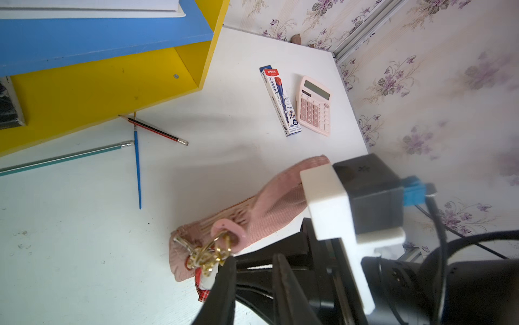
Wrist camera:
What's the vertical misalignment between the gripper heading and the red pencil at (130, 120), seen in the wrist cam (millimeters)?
Up: 4mm
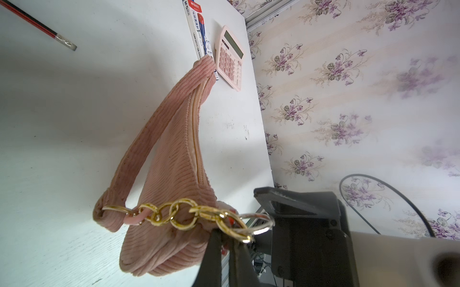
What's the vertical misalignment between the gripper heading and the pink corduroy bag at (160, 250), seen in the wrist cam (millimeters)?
Down: 17mm
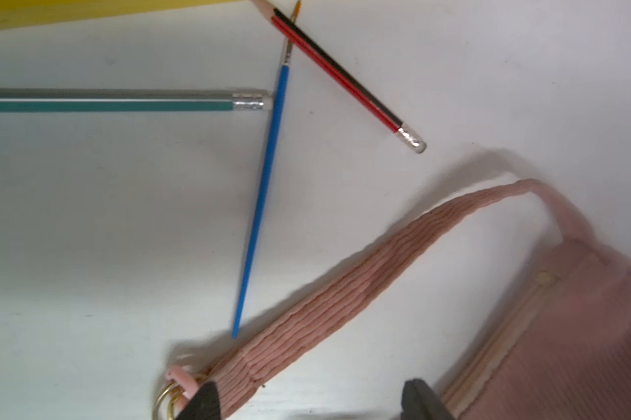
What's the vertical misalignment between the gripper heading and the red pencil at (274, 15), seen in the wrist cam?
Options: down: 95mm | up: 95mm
up: 95mm
